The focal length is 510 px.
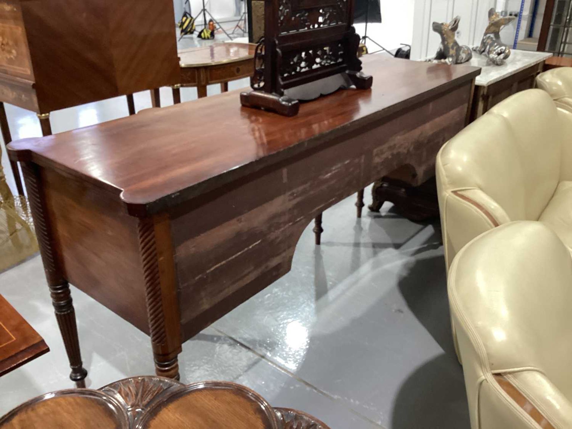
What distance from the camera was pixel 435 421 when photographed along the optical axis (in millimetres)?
1634

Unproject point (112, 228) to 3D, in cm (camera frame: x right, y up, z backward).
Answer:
(-39, -3, -114)

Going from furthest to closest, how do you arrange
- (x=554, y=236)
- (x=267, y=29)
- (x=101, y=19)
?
(x=101, y=19) → (x=267, y=29) → (x=554, y=236)

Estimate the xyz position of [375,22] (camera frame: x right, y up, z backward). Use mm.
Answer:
(888, 1908, -5090)

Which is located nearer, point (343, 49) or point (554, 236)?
point (554, 236)

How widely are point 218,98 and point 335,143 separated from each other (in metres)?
0.50

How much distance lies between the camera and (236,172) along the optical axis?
116 cm

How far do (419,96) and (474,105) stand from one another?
2.41ft

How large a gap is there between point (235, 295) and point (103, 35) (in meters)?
1.69

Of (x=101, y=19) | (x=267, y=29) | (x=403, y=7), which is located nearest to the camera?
(x=267, y=29)

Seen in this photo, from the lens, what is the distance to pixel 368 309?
85.4 inches

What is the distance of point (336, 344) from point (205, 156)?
1.05 metres

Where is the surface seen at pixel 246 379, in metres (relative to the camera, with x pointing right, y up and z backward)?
(-0.14, -0.58, -1.80)

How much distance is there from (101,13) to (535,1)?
540cm

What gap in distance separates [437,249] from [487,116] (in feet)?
3.56

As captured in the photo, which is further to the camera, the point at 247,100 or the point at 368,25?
the point at 368,25

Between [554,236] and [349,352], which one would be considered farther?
[349,352]

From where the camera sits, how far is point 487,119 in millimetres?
1601

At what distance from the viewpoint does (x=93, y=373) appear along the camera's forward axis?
181cm

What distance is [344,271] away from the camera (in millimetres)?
2424

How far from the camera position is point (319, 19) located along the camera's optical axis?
167 centimetres

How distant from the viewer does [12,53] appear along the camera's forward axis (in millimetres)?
2307

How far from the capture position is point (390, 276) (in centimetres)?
239
